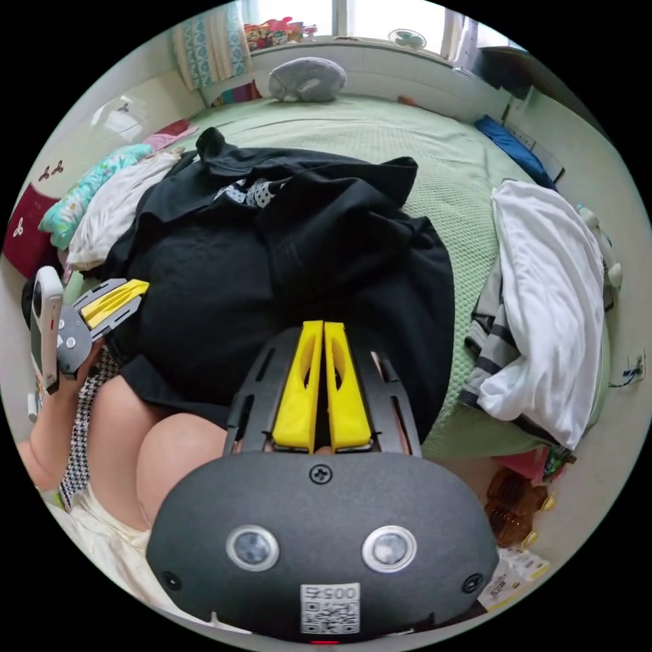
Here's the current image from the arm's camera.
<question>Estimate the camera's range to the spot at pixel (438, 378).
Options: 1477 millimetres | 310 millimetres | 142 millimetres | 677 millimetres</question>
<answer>142 millimetres</answer>
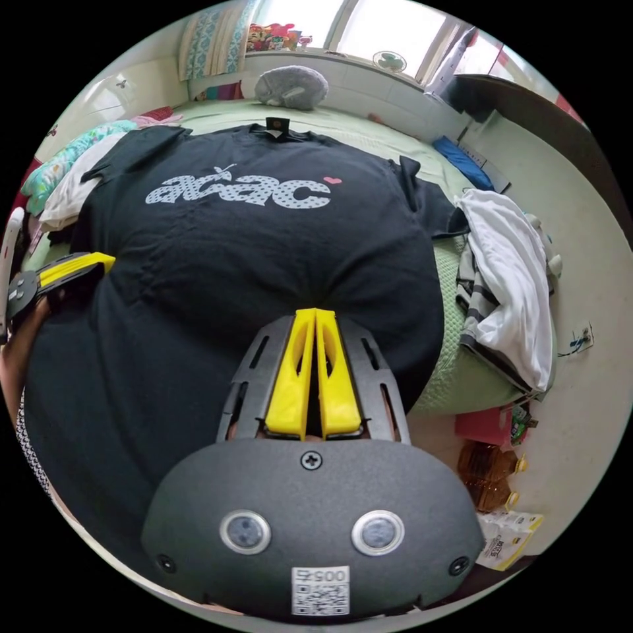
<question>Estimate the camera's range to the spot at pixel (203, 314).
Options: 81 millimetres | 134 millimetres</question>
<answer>134 millimetres</answer>
